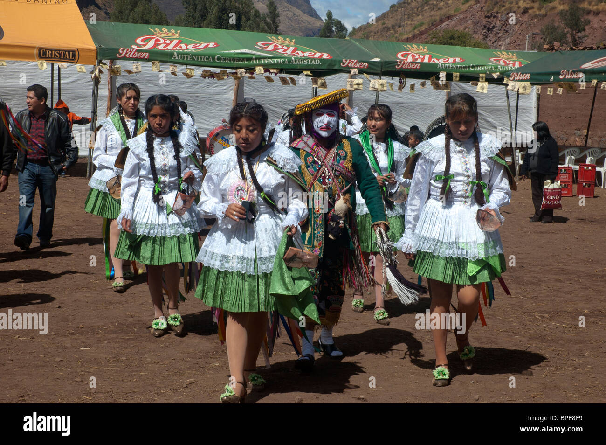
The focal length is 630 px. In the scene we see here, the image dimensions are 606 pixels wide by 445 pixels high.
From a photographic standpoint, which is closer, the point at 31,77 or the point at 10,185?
the point at 10,185

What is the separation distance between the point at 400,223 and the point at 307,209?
265cm

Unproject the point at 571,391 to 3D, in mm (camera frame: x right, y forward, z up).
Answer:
(1836, 4316, -1153)

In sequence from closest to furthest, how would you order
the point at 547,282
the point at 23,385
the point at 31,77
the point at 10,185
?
the point at 23,385, the point at 547,282, the point at 10,185, the point at 31,77

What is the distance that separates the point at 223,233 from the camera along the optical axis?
3.97 metres

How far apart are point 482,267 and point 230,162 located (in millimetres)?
1870

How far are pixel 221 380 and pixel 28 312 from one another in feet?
8.71

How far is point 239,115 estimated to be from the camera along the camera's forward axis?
394 centimetres

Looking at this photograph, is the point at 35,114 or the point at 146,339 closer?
the point at 146,339

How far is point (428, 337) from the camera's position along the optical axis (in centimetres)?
573

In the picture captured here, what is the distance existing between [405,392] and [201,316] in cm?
270

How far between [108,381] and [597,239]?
9034 mm

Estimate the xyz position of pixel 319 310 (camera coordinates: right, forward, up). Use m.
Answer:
(0.13, 4.97, -0.69)

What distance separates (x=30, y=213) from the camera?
875 cm

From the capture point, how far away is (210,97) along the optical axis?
20.3 metres

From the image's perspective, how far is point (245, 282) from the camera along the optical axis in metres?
3.89

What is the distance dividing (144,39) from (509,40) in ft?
154

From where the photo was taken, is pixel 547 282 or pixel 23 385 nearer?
pixel 23 385

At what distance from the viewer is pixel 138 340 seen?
5.50 m

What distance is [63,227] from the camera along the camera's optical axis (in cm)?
1076

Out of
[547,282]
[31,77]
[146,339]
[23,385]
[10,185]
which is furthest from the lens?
[31,77]

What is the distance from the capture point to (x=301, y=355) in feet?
15.2

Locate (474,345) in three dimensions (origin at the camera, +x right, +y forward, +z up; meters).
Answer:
(1.49, 5.46, -1.06)
